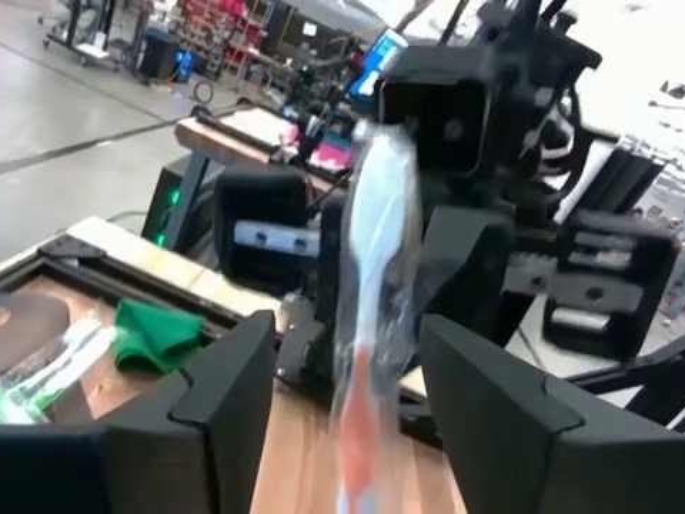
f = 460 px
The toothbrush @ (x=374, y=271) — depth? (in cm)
The depth of the toothbrush @ (x=374, y=271) is 11.7 cm.
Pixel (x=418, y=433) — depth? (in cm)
The depth of pixel (x=418, y=433) is 58.5 cm.
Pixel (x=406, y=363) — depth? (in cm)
The depth of pixel (x=406, y=363) is 13.9 cm.
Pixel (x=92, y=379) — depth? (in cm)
The depth of pixel (x=92, y=379) is 43.1 cm.
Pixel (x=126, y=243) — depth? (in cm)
The depth of pixel (x=126, y=243) is 67.0 cm.
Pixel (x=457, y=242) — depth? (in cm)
The depth of pixel (x=457, y=242) is 17.3 cm.
